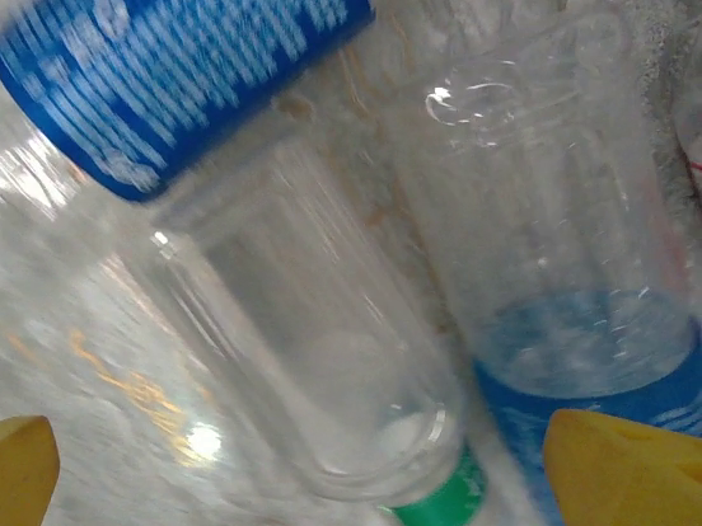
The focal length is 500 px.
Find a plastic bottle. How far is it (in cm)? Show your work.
Location: (528, 175)
Endpoints: (452, 314), (671, 230)
Apparent size = √((671 - 452)² + (314 - 230)²) = 235 px
Physical size ≈ 8.8 cm
Distance from the camera = focal length × physical size / apparent size = 500 × 8.8 / 235 = 18.7 cm
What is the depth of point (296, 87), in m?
0.164
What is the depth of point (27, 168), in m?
0.166
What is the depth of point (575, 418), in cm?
8.5
